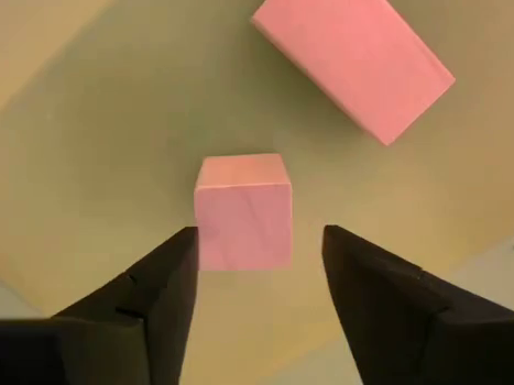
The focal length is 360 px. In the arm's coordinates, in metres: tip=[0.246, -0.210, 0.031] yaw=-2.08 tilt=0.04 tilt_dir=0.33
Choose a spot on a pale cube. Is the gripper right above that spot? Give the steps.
Pale cube: at (243, 209)
Where the gripper would land: (269, 244)
Offset right in the picture ~ -0.008 m
Offset up in the picture ~ 0.013 m
Picture right, in the arm's axes = (cos(yaw), sin(yaw)) = (cos(-2.08), sin(-2.08)) = (-0.487, -0.873)
Picture up, in the arm's axes = (-sin(yaw), cos(yaw)) = (0.873, -0.487)
Move = offset right * picture right + offset up * picture up = -0.008 * (-0.487, -0.873) + 0.013 * (0.873, -0.487) = (0.015, 0.001) m
Target = tip + move = (0.246, -0.210) + (0.015, 0.001) = (0.261, -0.209) m
Distance to move = sqrt(0.015**2 + 0.001**2) = 0.015 m
Lined up (within 0.02 m)? 0.015 < 0.02, so yes
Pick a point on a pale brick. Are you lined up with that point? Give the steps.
Pale brick: at (353, 61)
Where the gripper would land: (269, 244)
Offset right in the picture ~ 0.025 m
Offset up in the picture ~ 0.053 m
Picture right, in the arm's axes = (cos(yaw), sin(yaw)) = (cos(-2.08), sin(-2.08)) = (-0.487, -0.873)
Picture up, in the arm's axes = (-sin(yaw), cos(yaw)) = (0.873, -0.487)
Move = offset right * picture right + offset up * picture up = 0.025 * (-0.487, -0.873) + 0.053 * (0.873, -0.487) = (0.034, -0.048) m
Target = tip + move = (0.246, -0.210) + (0.034, -0.048) = (0.280, -0.258) m
Distance to move = sqrt(0.034**2 + (-0.048)**2) = 0.059 m
Lined up (within 0.02 m)? 0.059 >= 0.02, so no
